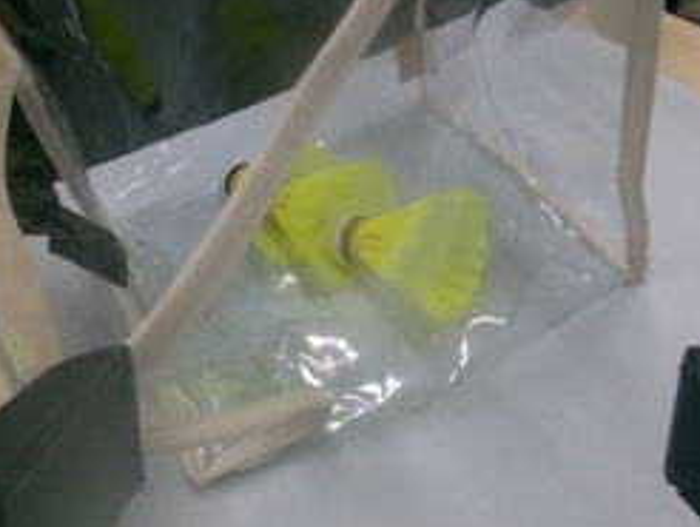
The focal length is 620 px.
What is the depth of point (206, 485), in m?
0.277
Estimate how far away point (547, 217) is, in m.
0.352
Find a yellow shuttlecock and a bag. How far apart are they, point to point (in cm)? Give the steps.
Yellow shuttlecock: pixel (416, 243), depth ≈ 31.0 cm
Bag: pixel (374, 212), depth ≈ 33.0 cm
Gap in the image plane ≈ 2.8 cm
Depth gap = 33.0 − 31.0 = 2.0 cm
Total distance = √(gap in the image plane² + depth gap²) = √(2.8² + 2.0²) = 3.4 cm
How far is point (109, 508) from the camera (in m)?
0.082
